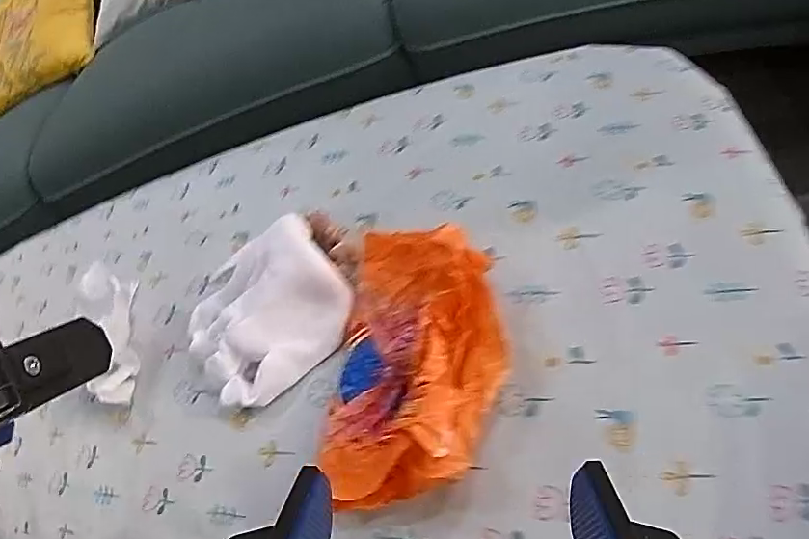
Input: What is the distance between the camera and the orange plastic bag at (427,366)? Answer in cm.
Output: 26.3
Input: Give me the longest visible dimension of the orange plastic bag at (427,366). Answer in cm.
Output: 12.8
